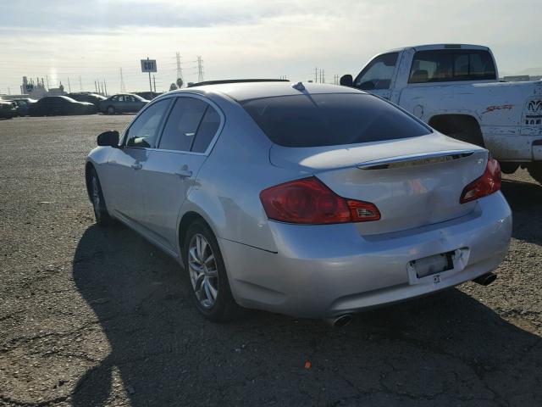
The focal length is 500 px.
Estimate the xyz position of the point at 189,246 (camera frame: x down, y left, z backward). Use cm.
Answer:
(31, 59, -360)

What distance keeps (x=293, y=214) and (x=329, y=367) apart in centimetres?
92

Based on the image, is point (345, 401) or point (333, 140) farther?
point (333, 140)

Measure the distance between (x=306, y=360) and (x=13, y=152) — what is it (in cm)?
1348

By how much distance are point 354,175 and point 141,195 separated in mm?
2322

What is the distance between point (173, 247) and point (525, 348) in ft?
8.28

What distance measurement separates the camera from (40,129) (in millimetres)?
23172

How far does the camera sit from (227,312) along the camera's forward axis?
10.8 ft

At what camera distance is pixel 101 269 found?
4.58m

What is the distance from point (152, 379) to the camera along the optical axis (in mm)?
2807

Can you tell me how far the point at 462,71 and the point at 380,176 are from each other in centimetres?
590

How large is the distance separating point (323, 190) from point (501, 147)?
13.6ft

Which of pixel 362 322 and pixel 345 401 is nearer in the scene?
pixel 345 401

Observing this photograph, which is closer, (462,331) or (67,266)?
(462,331)

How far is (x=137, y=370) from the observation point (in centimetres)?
290

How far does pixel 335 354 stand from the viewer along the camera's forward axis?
2992 millimetres

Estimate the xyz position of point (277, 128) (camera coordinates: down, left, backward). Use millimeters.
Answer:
(-485, -41, -3236)

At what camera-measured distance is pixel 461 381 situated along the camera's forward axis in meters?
2.68

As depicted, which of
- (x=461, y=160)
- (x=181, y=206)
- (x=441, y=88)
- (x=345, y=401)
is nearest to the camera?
(x=345, y=401)

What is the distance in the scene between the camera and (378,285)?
2.69m

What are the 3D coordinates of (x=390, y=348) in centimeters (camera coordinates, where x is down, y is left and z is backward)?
(88, -73, -304)

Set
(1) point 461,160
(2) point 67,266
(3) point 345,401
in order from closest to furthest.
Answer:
(3) point 345,401
(1) point 461,160
(2) point 67,266

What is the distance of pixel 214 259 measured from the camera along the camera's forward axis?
3.25 m
